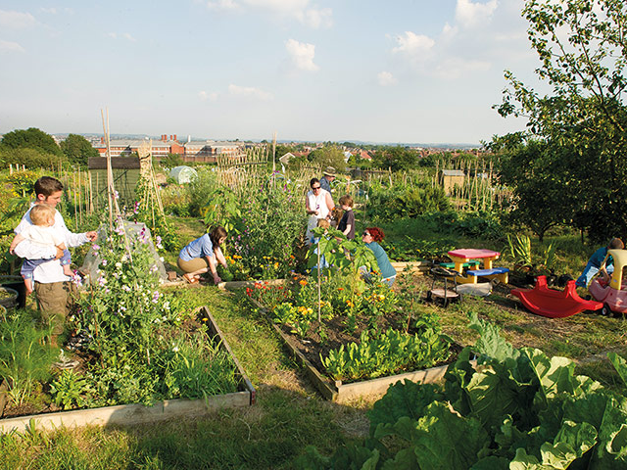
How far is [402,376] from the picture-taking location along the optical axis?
379 centimetres

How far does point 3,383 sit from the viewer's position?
3.26 metres

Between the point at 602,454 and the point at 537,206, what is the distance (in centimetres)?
755

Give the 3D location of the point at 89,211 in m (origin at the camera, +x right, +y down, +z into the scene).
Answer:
(-5.67, -0.61, 10.78)

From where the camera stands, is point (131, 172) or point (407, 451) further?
point (131, 172)

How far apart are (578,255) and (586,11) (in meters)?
4.24

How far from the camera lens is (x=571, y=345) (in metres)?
4.83

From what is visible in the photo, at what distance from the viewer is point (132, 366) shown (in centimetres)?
354

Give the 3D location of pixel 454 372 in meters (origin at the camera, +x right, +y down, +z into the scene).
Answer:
(0.56, 0.55, 1.74)

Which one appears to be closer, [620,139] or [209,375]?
[209,375]

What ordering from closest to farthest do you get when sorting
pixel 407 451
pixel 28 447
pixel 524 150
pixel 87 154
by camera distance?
pixel 407 451
pixel 28 447
pixel 524 150
pixel 87 154

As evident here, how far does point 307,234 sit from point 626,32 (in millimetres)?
5654

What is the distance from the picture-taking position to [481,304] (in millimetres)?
6153

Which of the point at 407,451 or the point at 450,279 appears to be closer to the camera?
the point at 407,451

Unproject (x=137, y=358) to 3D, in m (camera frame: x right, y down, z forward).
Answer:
(-1.51, 1.06, 3.67)

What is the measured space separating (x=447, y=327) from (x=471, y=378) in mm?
3713

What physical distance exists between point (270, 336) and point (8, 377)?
2.32 meters

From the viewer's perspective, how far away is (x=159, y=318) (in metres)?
3.74

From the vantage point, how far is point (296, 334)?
181 inches

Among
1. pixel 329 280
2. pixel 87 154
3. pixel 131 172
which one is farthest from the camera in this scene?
pixel 87 154

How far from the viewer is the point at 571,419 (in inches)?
51.6

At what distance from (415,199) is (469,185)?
2857 mm

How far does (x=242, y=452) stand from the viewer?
284 centimetres
